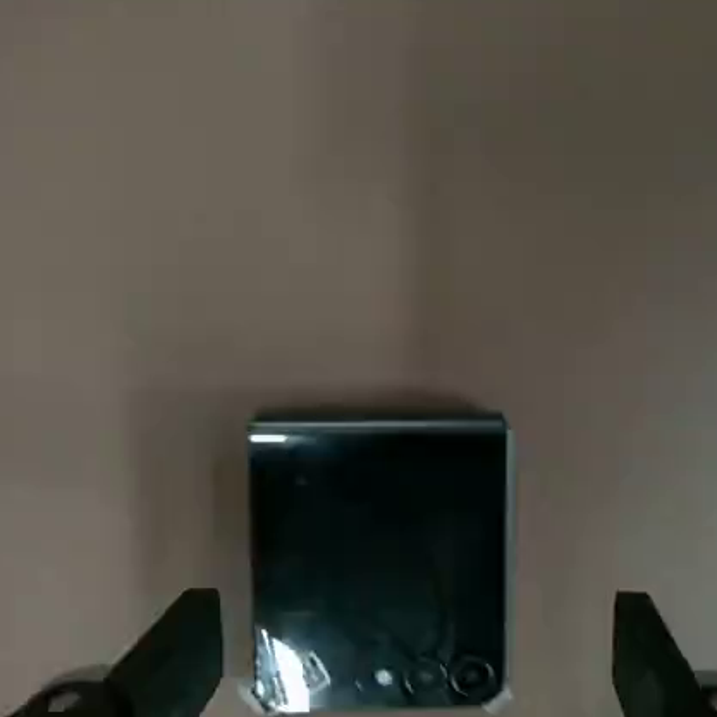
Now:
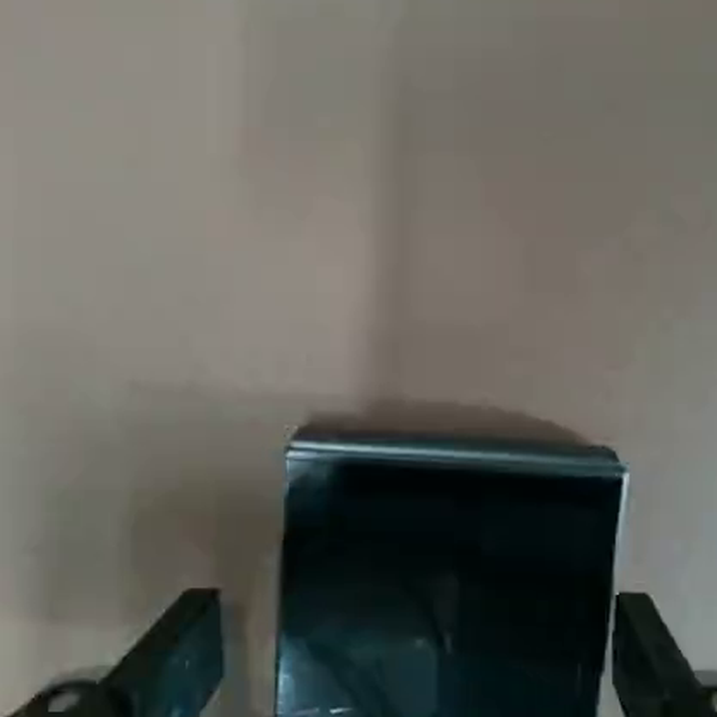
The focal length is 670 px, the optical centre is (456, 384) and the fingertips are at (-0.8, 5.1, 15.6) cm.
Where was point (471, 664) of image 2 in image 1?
[405, 587]
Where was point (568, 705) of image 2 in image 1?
[483, 618]
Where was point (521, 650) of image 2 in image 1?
[441, 576]
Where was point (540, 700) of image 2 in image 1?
[461, 615]
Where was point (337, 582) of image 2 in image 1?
[296, 529]
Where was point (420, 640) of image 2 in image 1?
[363, 573]
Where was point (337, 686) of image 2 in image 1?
[302, 615]
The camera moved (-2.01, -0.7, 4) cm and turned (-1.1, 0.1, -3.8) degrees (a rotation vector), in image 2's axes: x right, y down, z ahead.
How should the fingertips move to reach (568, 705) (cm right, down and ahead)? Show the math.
Match in image 1: (483, 618)
Lens distortion: small
Corrected for the turn = (483, 618) rotated by (1.1, -0.1, 3.8) degrees = (467, 605)
Disparity in x = 467 - 568 = -101 px
Pixels from centre = 467 - 456 = 11 px
Depth = (focal length * move right - pixels from centre * move ahead) / disparity = (670 * (-2.01) - 11 * 4) / (-101) = (-1346.7 - 44) / (-101) = -1390.7 / (-101) = 13.8 cm
Right of the camera = (x - centre x) * depth / focal length = (568 - 456) * 13.8 / 670 = 2.3 cm
Down from the camera = (y - centre y) * depth / focal length = (705 - 384) * 13.8 / 670 = 6.6 cm
From the fingertips = (right, down, depth) - fingertips = (2.3, 6.6, 13.8) - (-0.8, 5.1, 15.6) = (3.1, 1.5, -1.8) cm
Would the fingertips close on that exact spot? maybe
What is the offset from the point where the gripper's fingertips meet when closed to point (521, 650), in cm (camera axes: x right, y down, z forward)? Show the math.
Match in image 1: (441, 576)
Lens distortion: small
Corrected for the turn = (441, 576) rotated by (1.1, -0.1, 3.8) degrees = (428, 561)
Disparity in x = 428 - 521 = -93 px
Pixels from centre = 428 - 456 = -28 px
Depth = (focal length * move right - pixels from centre * move ahead) / disparity = (670 * (-2.01) - (-28) * 4) / (-93) = (-1346.7 - (-112)) / (-93) = -1234.7 / (-93) = 13.3 cm
Right of the camera = (x - centre x) * depth / focal length = (521 - 456) * 13.3 / 670 = 1.3 cm
Down from the camera = (y - centre y) * depth / focal length = (650 - 384) * 13.3 / 670 = 5.3 cm
From the fingertips = (right, down, depth) - fingertips = (1.3, 5.3, 13.3) - (-0.8, 5.1, 15.6) = (2.1, 0.2, -2.3) cm
Would the fingertips close on that exact spot? maybe
